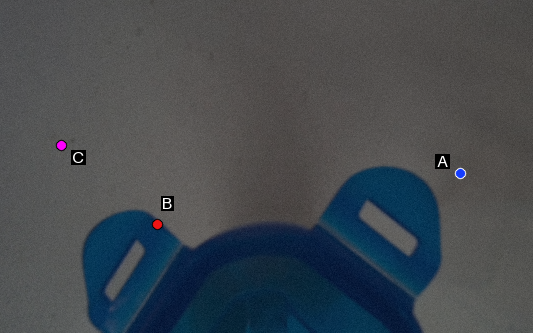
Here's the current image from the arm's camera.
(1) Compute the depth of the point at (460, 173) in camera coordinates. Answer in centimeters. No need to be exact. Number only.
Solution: 26
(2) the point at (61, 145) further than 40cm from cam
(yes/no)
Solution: no
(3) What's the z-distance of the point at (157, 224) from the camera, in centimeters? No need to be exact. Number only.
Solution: 10
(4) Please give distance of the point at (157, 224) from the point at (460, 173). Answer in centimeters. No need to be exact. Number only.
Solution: 24
